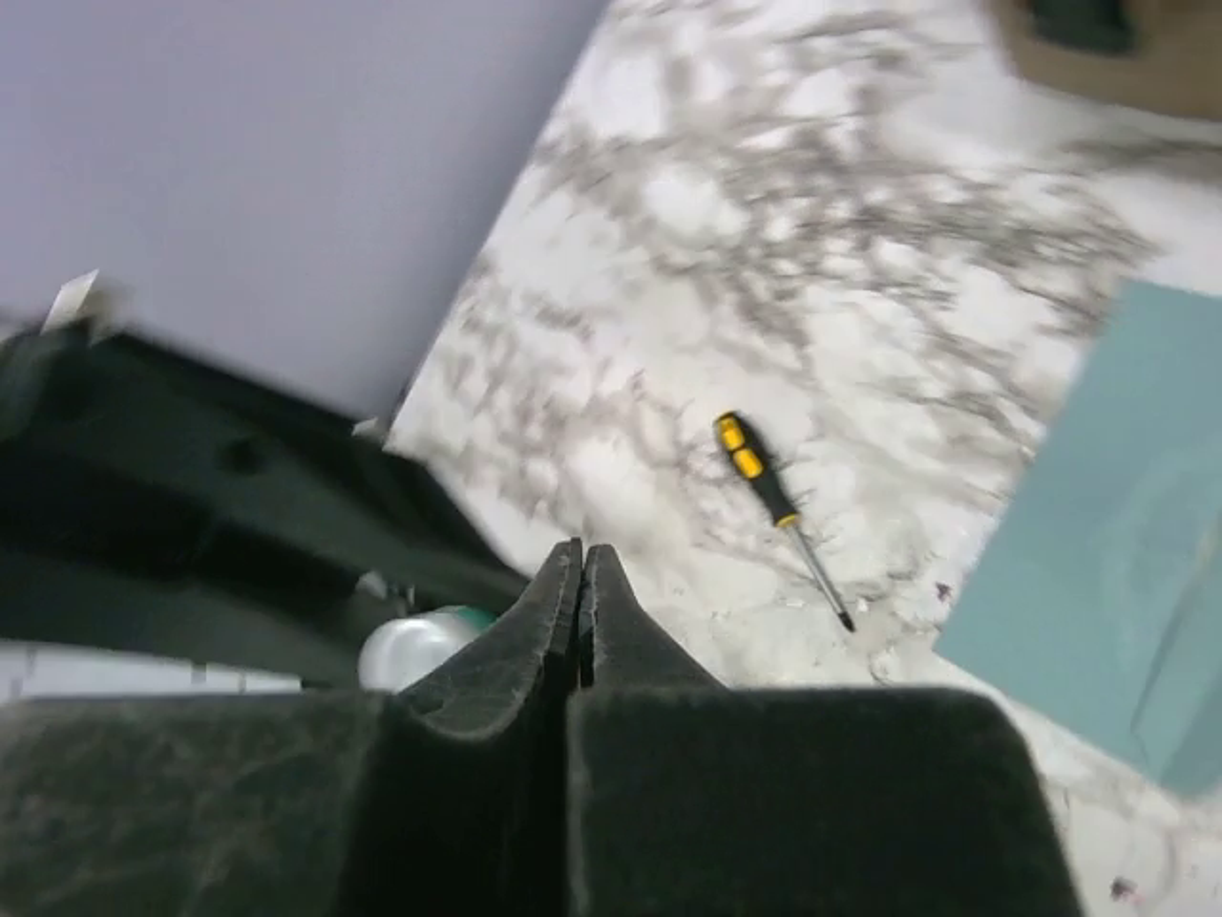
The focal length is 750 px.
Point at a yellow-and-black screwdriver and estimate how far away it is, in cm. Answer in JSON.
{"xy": [745, 447], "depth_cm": 47.7}
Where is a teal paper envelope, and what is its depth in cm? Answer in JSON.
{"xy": [1089, 612], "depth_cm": 36.6}
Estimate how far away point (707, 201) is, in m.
0.565
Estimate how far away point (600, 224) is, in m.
0.629
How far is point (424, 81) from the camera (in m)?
0.659
